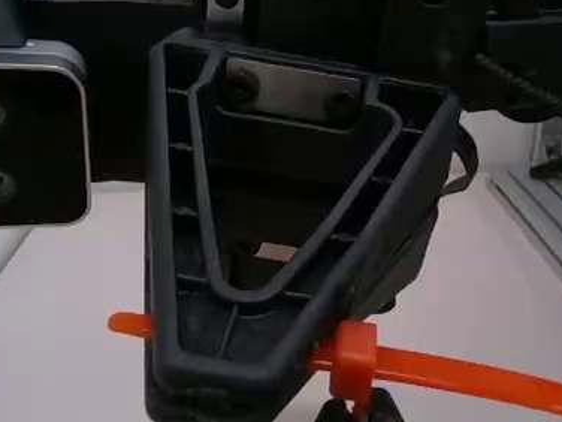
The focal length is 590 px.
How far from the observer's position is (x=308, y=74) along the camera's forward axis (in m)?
0.119

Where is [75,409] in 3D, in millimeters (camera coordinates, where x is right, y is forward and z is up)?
(-179, 538, -175)

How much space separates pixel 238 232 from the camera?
130mm

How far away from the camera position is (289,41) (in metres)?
0.136

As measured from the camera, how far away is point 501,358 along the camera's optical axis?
0.545 metres

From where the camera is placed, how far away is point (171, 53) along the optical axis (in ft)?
0.398

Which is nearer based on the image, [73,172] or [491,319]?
[73,172]

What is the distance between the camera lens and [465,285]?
0.657 meters

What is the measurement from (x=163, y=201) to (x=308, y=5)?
0.064 metres

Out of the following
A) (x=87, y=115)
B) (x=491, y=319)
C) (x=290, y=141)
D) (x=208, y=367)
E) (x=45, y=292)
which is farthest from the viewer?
(x=45, y=292)

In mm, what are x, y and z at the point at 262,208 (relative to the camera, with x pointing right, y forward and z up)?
(-4, 126, 0)

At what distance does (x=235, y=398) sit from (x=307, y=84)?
2.77 inches

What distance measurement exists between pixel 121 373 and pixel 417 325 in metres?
0.297

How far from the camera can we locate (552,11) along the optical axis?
8.06 inches

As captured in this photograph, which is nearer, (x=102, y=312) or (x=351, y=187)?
(x=351, y=187)

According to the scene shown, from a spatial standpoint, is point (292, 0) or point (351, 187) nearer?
point (351, 187)

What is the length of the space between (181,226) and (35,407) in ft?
1.727

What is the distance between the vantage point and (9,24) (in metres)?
0.144

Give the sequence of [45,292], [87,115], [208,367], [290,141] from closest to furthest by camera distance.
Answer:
[208,367], [290,141], [87,115], [45,292]

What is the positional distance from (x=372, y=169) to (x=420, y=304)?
563 mm

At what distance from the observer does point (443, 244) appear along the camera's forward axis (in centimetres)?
74.3

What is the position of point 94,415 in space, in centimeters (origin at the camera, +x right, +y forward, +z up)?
(-16.0, 53.0, -17.8)
